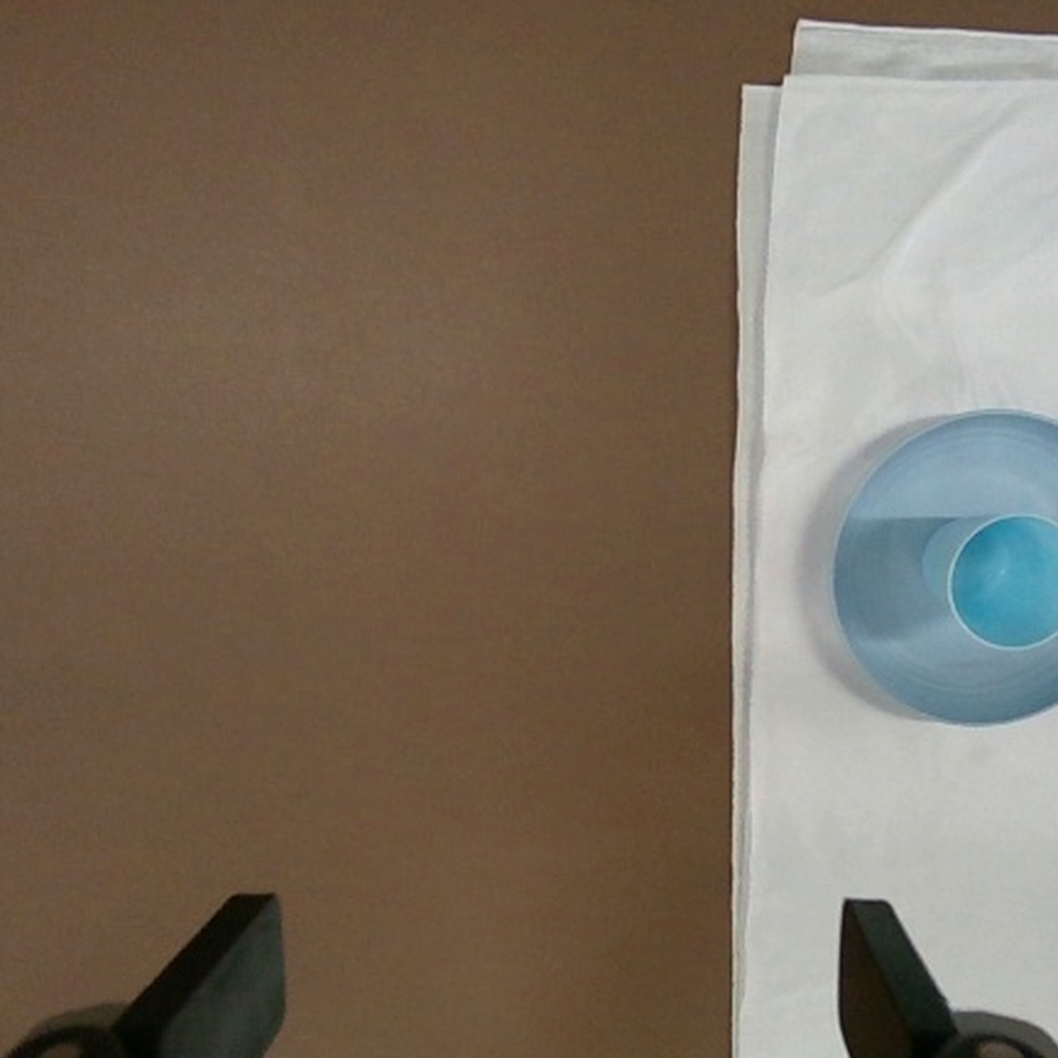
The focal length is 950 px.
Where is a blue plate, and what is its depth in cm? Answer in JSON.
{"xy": [990, 461], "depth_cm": 59.4}
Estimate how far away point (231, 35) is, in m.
0.553
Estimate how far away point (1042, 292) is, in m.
0.581
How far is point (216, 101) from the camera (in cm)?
55.8
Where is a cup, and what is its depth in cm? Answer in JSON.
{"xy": [1007, 574], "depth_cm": 57.8}
